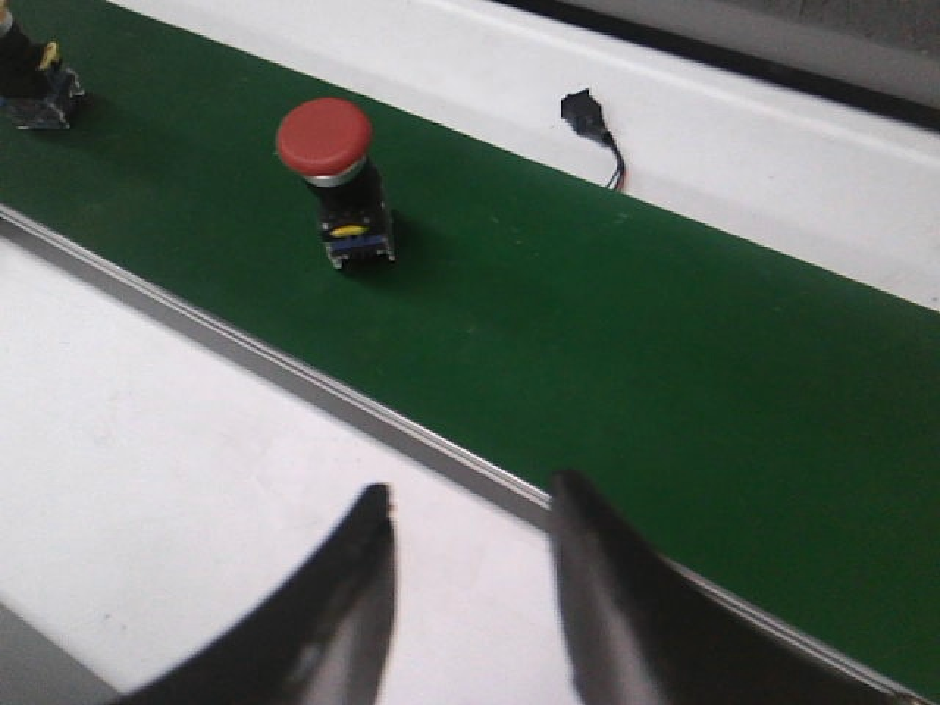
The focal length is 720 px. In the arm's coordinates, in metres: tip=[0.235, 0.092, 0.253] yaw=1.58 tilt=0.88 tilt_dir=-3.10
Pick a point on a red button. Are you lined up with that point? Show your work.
Red button: at (325, 135)
Spot straight below the gripper: (506, 676)
Error right in the image: about -0.057 m
Error up in the image: about 0.166 m
Image right, in the arm's axes = (cos(yaw), sin(yaw)) = (cos(1.58), sin(1.58)) = (-0.009, 1.000)
Image up, in the arm's axes = (-sin(yaw), cos(yaw)) = (-1.000, -0.009)
Move = error right * image right + error up * image up = -0.057 * (-0.009, 1.000) + 0.166 * (-1.000, -0.009) = (-0.165, -0.058) m
New position = tip + move = (0.235, 0.092) + (-0.165, -0.058) = (0.070, 0.034) m
Length of the move = sqrt((-0.165)^2 + (-0.058)^2) = 0.175 m
Lined up (within 0.02 m)? 0.175 >= 0.02, so no
